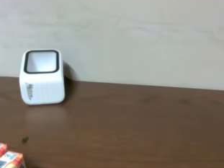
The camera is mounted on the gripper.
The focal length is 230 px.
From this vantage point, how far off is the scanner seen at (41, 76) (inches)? 18.7 inches
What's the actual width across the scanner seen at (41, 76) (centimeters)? 8.8 centimeters
